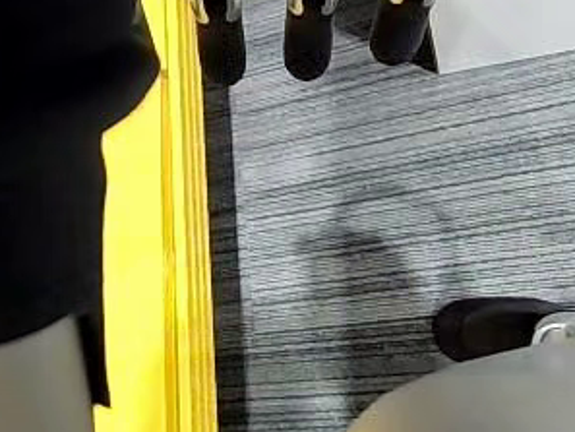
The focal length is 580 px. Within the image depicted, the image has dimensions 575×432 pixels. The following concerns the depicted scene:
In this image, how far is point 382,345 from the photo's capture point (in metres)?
0.56

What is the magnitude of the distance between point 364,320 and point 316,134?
0.20m

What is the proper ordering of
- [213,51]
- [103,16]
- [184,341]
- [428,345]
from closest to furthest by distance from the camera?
[103,16]
[213,51]
[184,341]
[428,345]

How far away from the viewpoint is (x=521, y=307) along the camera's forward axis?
20.69 inches

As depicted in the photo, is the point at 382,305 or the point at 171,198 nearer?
the point at 171,198

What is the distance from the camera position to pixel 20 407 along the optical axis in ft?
0.22

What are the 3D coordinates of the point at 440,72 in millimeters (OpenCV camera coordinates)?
(153, -145, 578)

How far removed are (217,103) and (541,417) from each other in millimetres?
562

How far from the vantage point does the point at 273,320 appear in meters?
0.60

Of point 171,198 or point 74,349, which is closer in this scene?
point 74,349

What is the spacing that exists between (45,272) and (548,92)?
0.57 m

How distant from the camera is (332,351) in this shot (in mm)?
576

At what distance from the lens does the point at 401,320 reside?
1.830 feet

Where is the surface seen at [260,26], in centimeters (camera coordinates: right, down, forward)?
(-3.2, -22.3, 66.2)

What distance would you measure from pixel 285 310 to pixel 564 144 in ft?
1.01

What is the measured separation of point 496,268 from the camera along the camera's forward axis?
0.54 meters

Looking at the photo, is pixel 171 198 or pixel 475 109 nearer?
pixel 171 198

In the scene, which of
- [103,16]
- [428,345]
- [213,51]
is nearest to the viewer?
[103,16]

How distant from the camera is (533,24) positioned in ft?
1.62

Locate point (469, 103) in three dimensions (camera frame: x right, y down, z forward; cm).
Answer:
(17.7, -11.1, 56.5)

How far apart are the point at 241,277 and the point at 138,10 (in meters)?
0.57

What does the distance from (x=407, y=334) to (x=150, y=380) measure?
24.9 cm

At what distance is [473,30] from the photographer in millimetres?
499
